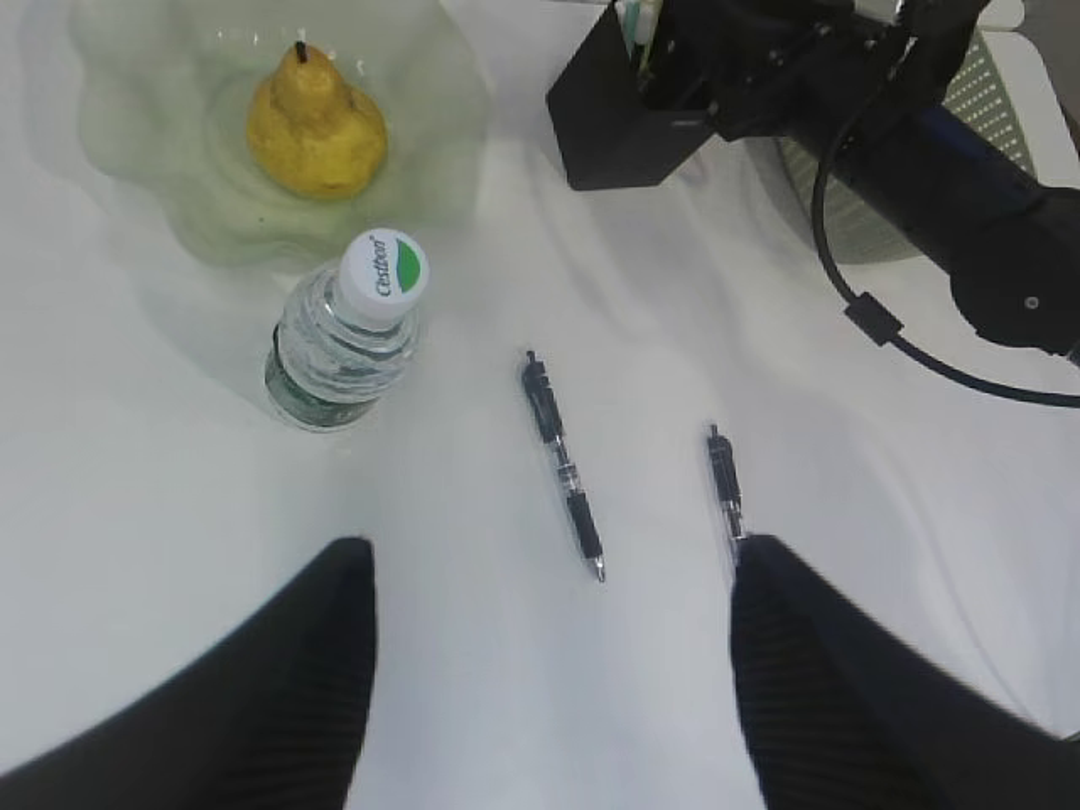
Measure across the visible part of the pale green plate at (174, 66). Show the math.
Physical span ≈ 20.8 cm
Opposite edges: (80, 132), (485, 132)
Apparent span = 485 − 80 = 405 px
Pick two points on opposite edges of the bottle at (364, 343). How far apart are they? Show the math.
Physical span ≈ 5.9 cm
Opposite edges: (302, 281), (399, 379)
Apparent span = √((399 − 302)² + (379 − 281)²) = 138 px
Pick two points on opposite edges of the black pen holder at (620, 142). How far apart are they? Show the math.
Physical span ≈ 9.8 cm
Opposite edges: (564, 73), (680, 164)
Apparent span = √((680 − 564)² + (164 − 73)²) = 147 px
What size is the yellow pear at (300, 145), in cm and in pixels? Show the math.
Physical span ≈ 6.7 cm
Opposite edges: (271, 176), (355, 89)
Apparent span = √((355 − 271)² + (176 − 89)²) = 121 px
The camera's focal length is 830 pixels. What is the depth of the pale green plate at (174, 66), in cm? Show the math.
Depth = focal length × physical span ÷ apparent span = 830 × 20.8 ÷ 405 = 42.6 cm
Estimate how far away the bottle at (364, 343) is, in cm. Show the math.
Depth = focal length × physical span ÷ apparent span = 830 × 5.9 ÷ 138 = 35.5 cm
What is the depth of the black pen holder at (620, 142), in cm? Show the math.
Depth = focal length × physical span ÷ apparent span = 830 × 9.8 ÷ 147 = 55.3 cm
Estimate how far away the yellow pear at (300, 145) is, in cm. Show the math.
Depth = focal length × physical span ÷ apparent span = 830 × 6.7 ÷ 121 = 46.0 cm
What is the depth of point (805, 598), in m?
0.098
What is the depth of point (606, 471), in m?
0.523
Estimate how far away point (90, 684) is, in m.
0.389
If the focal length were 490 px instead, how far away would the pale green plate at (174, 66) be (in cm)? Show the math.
Depth = focal length × physical span ÷ apparent span = 490 × 20.8 ÷ 405 = 25.2 cm
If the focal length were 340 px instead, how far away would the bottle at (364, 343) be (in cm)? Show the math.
Depth = focal length × physical span ÷ apparent span = 340 × 5.9 ÷ 138 = 14.5 cm
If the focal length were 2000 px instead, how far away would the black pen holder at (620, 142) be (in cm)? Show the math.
Depth = focal length × physical span ÷ apparent span = 2000 × 9.8 ÷ 147 = 133.3 cm
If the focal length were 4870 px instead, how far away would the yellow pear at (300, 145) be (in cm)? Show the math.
Depth = focal length × physical span ÷ apparent span = 4870 × 6.7 ÷ 121 = 269.7 cm
